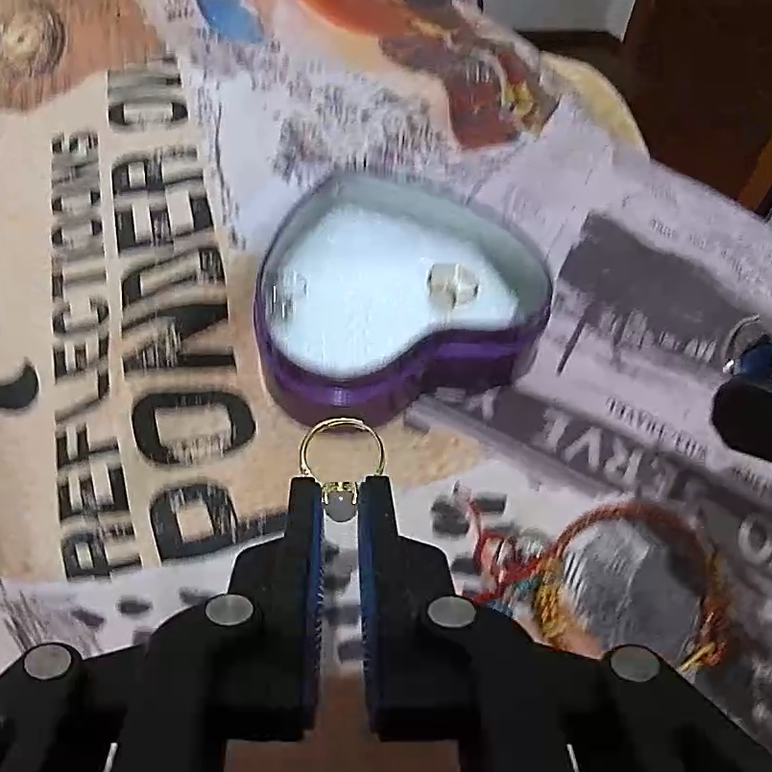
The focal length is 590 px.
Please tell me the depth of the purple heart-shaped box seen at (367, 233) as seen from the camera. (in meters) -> About 0.224 m from the camera.
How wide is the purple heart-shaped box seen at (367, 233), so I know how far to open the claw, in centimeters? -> Just about 9.8 cm.
